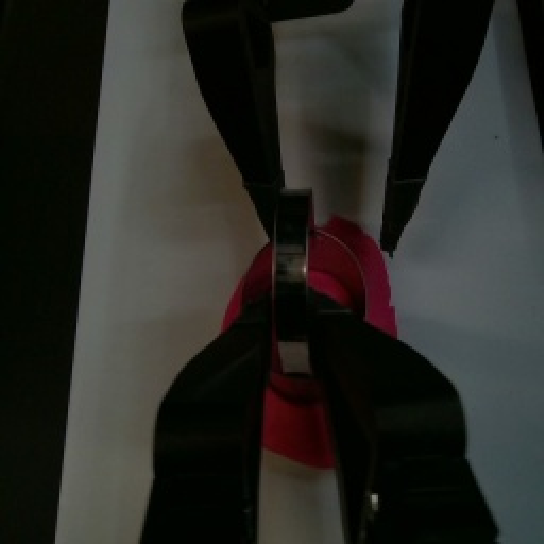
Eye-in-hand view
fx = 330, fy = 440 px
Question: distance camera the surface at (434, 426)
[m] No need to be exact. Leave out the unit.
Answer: 0.07

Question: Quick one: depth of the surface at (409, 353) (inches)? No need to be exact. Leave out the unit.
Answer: 3

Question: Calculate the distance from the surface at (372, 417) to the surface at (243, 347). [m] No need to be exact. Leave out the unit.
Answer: 0.04

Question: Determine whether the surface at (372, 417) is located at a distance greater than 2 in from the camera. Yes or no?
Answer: yes

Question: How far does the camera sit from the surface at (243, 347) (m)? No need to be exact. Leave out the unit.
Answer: 0.10

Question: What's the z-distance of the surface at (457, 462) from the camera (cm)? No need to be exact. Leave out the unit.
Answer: 7

